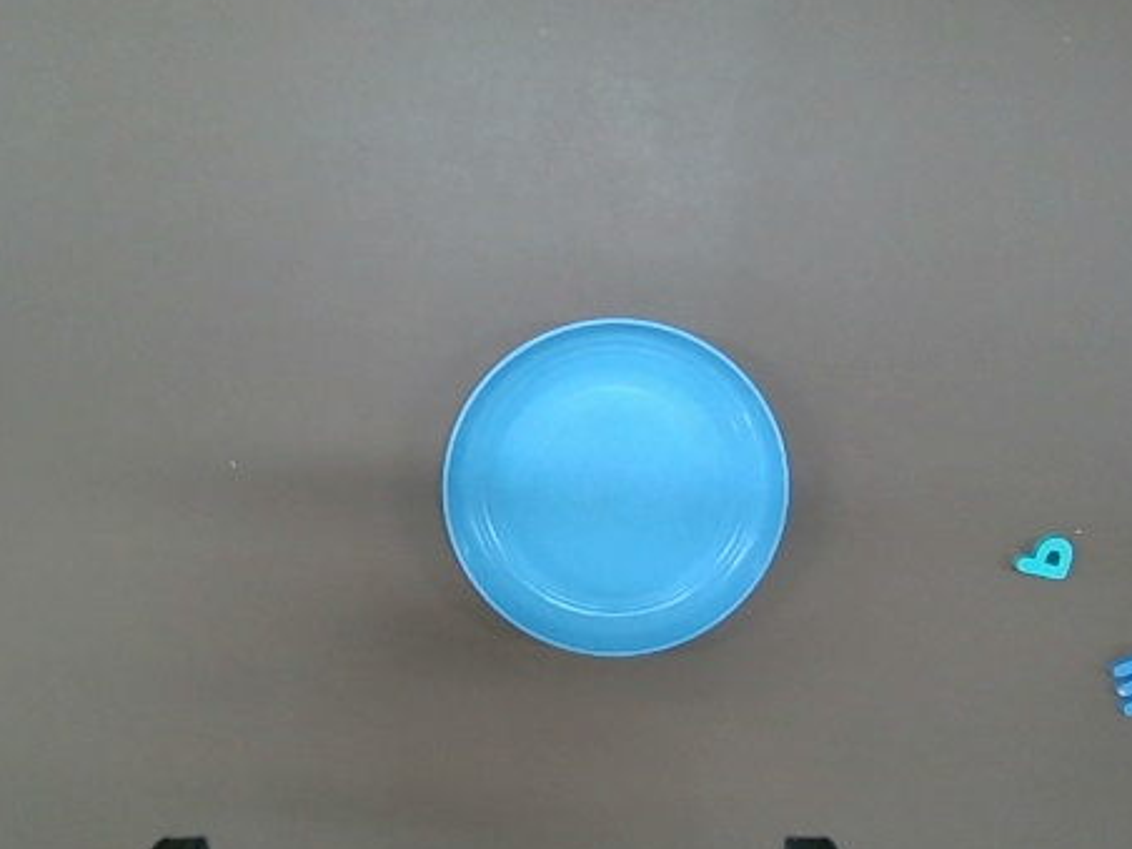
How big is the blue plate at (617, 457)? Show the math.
True size ≈ 19.6 cm
Edges: (444, 487), (787, 487)
Size in pixels = 787 - 444 = 343 px
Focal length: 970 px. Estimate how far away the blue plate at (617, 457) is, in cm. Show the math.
Distance = focal length × true size / size in pixels = 970 × 19.6 / 343 = 55.4 cm
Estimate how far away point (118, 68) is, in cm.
52.7
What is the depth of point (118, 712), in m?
0.603
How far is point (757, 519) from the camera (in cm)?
56.2
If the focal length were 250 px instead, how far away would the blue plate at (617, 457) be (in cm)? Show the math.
Distance = focal length × true size / size in pixels = 250 × 19.6 / 343 = 14.3 cm
